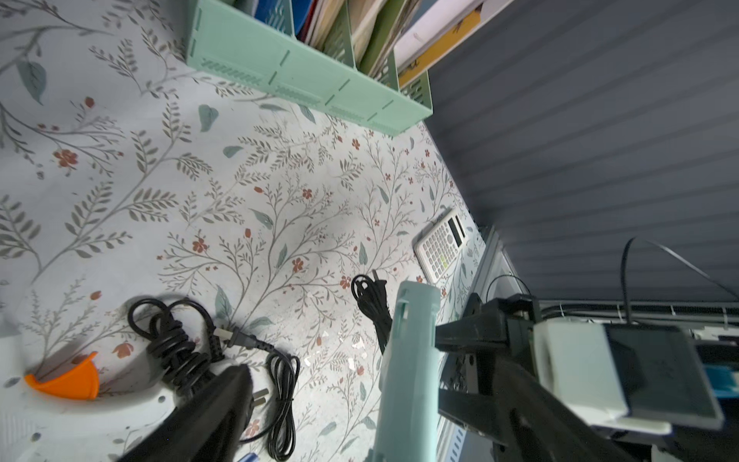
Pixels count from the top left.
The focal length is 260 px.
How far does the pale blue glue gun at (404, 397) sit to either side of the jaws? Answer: About 0.7 inches right.
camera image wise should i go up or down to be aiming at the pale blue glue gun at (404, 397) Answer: Shift down, then it points at the pale blue glue gun at (404, 397).
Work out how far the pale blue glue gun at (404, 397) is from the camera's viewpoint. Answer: It's 5.1 inches away.
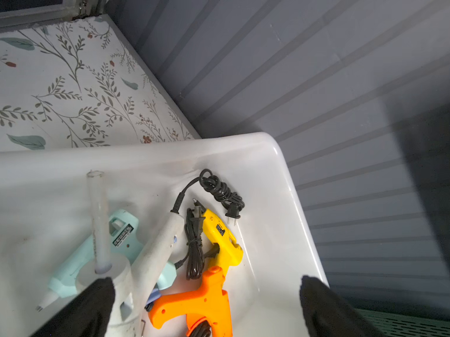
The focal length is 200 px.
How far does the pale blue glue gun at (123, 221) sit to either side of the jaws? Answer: About 3.8 inches left.
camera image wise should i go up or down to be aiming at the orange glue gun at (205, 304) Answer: Shift down, then it points at the orange glue gun at (205, 304).
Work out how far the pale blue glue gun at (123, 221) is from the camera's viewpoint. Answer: It's 9.4 inches away.
